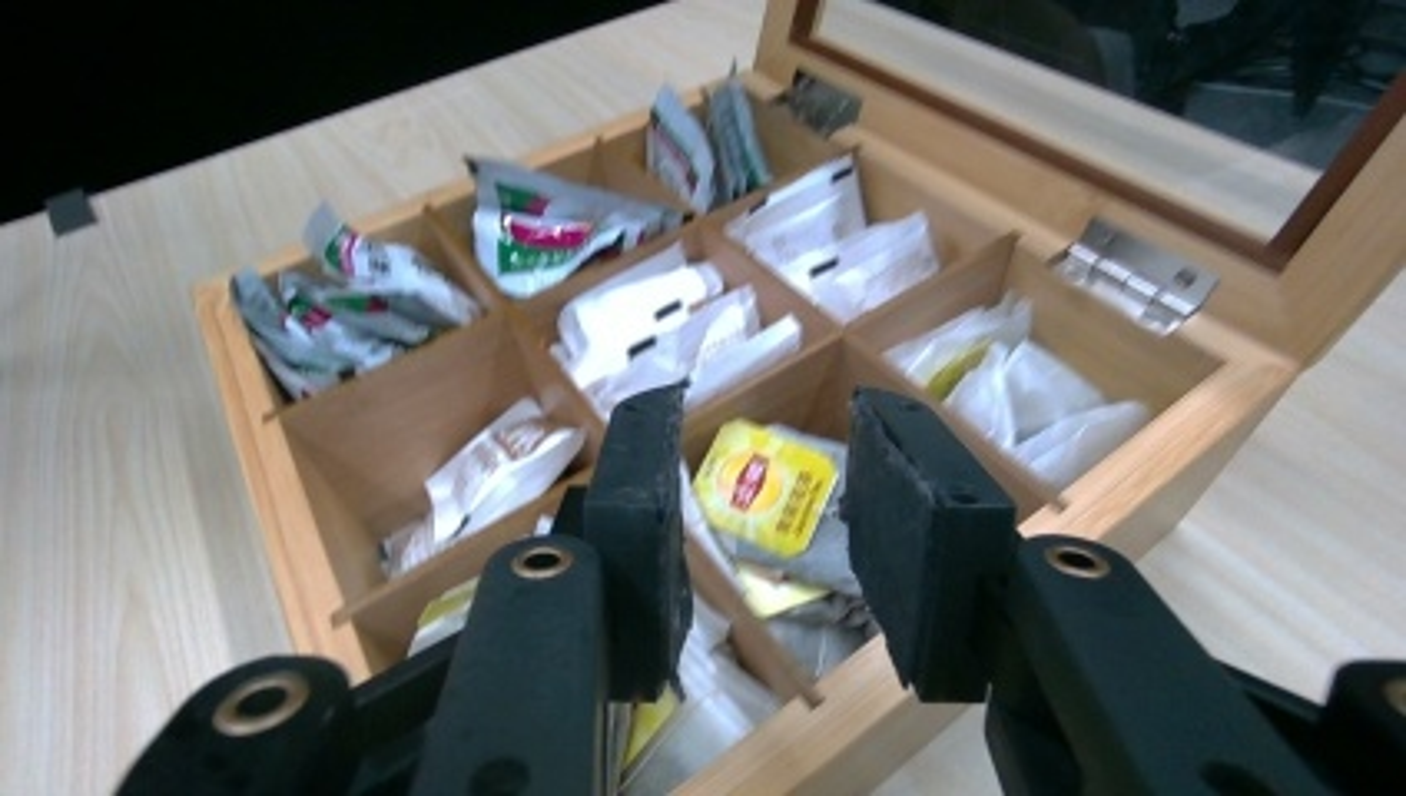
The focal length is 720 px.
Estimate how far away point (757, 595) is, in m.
0.17
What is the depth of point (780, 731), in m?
0.13
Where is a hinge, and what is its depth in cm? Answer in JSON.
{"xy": [1129, 273], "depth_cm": 20.4}
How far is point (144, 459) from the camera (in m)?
0.28
